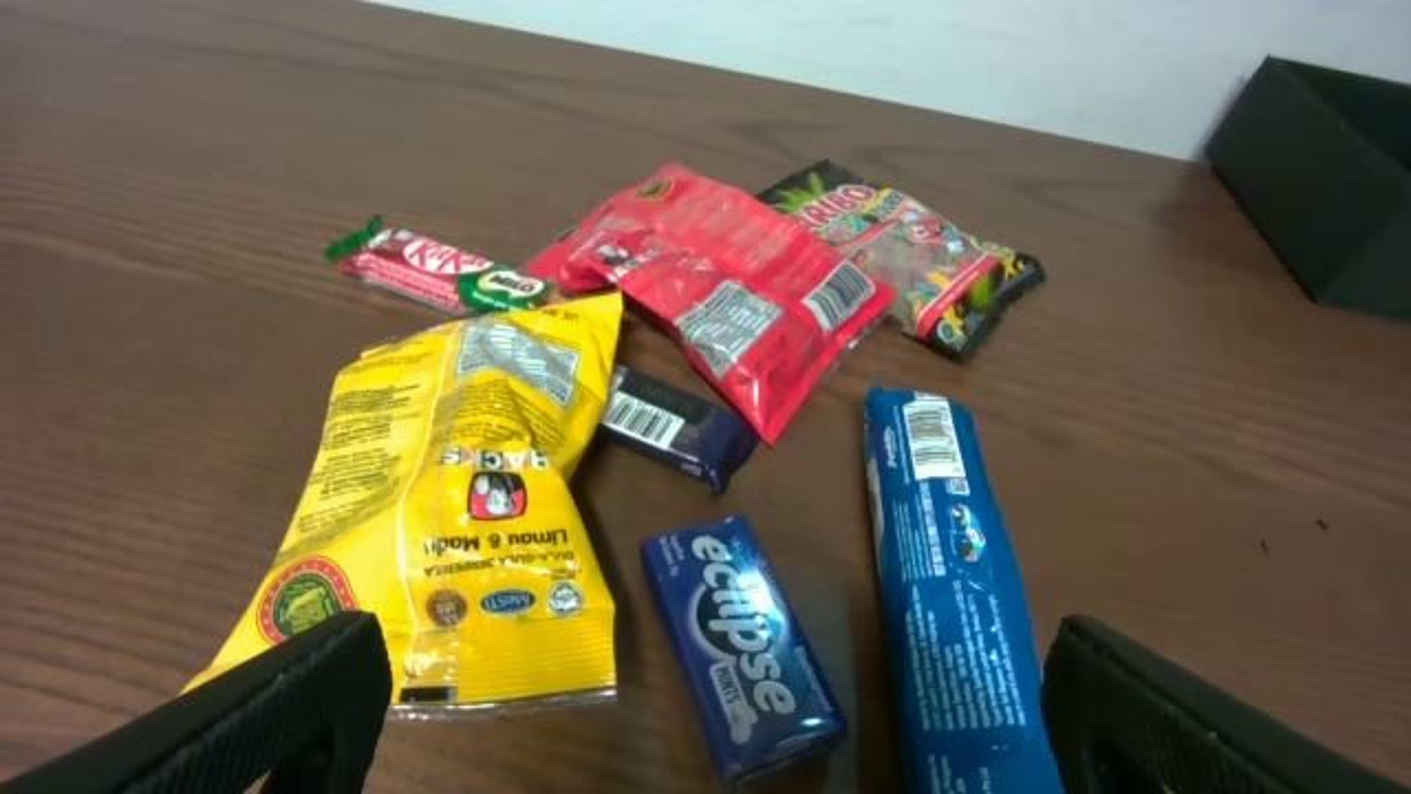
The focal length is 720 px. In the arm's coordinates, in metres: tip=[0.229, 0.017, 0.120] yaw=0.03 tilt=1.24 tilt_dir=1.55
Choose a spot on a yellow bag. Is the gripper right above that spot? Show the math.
Yellow bag: pixel (468, 497)
Going straight down, the gripper lands: below the image
Offset right in the image ≈ -0.060 m
Offset up in the image ≈ 0.084 m
Image right, in the arm's axes = (cos(yaw), sin(yaw)) = (cos(0.03), sin(0.03)) = (1.000, 0.030)
Image up, in the arm's axes = (-sin(yaw), cos(yaw)) = (-0.030, 1.000)
Move = offset right * image right + offset up * image up = -0.060 * (1.000, 0.030) + 0.084 * (-0.030, 1.000) = (-0.063, 0.082) m
New position = tip + move = (0.229, 0.017) + (-0.063, 0.082) = (0.166, 0.099) m
Length of the move = sqrt((-0.063)^2 + 0.082^2) = 0.103 m
Lined up (within 0.02 m)? 0.103 >= 0.02, so no
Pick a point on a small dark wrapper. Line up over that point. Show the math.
Small dark wrapper: pixel (673, 426)
Going straight down, the gripper lands: below the image
Offset right in the image ≈ 0.001 m
Offset up in the image ≈ 0.145 m
Image right, in the arm's axes = (cos(yaw), sin(yaw)) = (cos(0.03), sin(0.03)) = (1.000, 0.030)
Image up, in the arm's axes = (-sin(yaw), cos(yaw)) = (-0.030, 1.000)
Move = offset right * image right + offset up * image up = 0.001 * (1.000, 0.030) + 0.145 * (-0.030, 1.000) = (-0.003, 0.145) m
New position = tip + move = (0.229, 0.017) + (-0.003, 0.145) = (0.226, 0.162) m
Length of the move = sqrt((-0.003)^2 + 0.145^2) = 0.145 m
Lined up to begin with (within 0.02 m)? 0.145 >= 0.02, so no
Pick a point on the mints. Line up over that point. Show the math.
Mints: pixel (744, 647)
Going straight down, the gripper lands: below the image
Offset right in the image ≈ 0.027 m
Offset up in the image ≈ 0.055 m
Image right, in the arm's axes = (cos(yaw), sin(yaw)) = (cos(0.03), sin(0.03)) = (1.000, 0.030)
Image up, in the arm's axes = (-sin(yaw), cos(yaw)) = (-0.030, 1.000)
Move = offset right * image right + offset up * image up = 0.027 * (1.000, 0.030) + 0.055 * (-0.030, 1.000) = (0.025, 0.056) m
New position = tip + move = (0.229, 0.017) + (0.025, 0.056) = (0.254, 0.073) m
Length of the move = sqrt(0.025^2 + 0.056^2) = 0.061 m
Lined up to begin with (within 0.02 m)? 0.061 >= 0.02, so no
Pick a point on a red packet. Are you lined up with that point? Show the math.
Red packet: pixel (717, 292)
Going straight down, the gripper lands: below the image
Offset right in the image ≈ 0.016 m
Offset up in the image ≈ 0.210 m
Image right, in the arm's axes = (cos(yaw), sin(yaw)) = (cos(0.03), sin(0.03)) = (1.000, 0.030)
Image up, in the arm's axes = (-sin(yaw), cos(yaw)) = (-0.030, 1.000)
Move = offset right * image right + offset up * image up = 0.016 * (1.000, 0.030) + 0.210 * (-0.030, 1.000) = (0.010, 0.210) m
New position = tip + move = (0.229, 0.017) + (0.010, 0.210) = (0.239, 0.227) m
Length of the move = sqrt(0.010^2 + 0.210^2) = 0.210 m
Lined up (within 0.02 m)? 0.210 >= 0.02, so no
